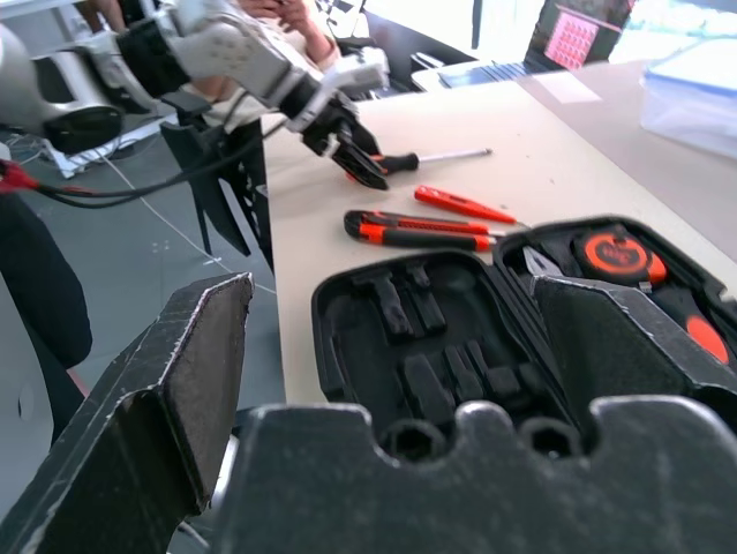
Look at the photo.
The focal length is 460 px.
Can you tell me whether the spot at pixel <444, 291> or the spot at pixel <187, 332> is closer to the camera? Answer in a sentence. The closer one is the spot at pixel <187, 332>.
Can you tell me whether the spot at pixel <222, 419> or the spot at pixel <611, 240> is closer to the camera? Answer in a sentence. The closer one is the spot at pixel <222, 419>.
Can you tell me whether the spot at pixel <179, 391> or the spot at pixel <587, 277> is closer to the camera? Answer in a sentence. The closer one is the spot at pixel <179, 391>.
Work out how far the spot at pixel <384, 281> is from the camera's viewpoint. Measure in mm. Tell me briefly. Close to 362mm.
